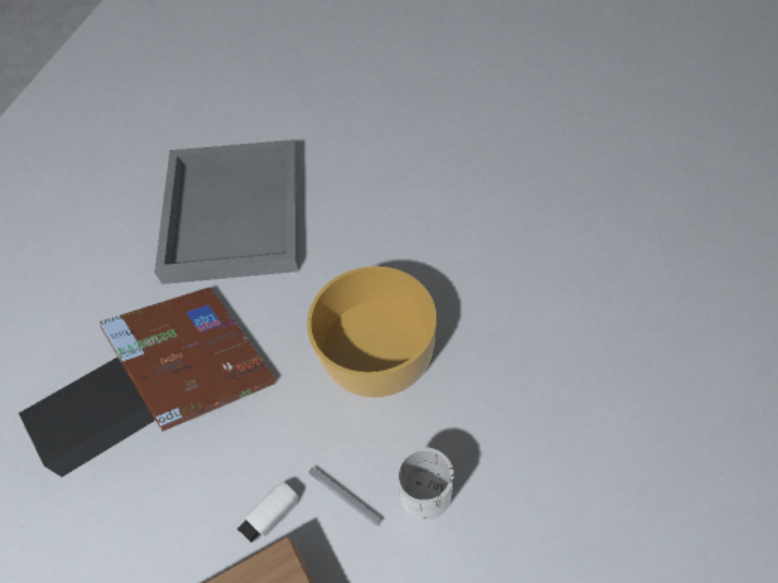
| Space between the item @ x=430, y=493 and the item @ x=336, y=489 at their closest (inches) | 0.7 |
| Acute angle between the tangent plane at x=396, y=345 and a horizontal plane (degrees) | 0 |
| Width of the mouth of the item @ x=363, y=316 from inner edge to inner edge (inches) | 3.9 |
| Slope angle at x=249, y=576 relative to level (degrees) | 0 |
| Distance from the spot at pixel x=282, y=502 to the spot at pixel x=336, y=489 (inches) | 1.6 |
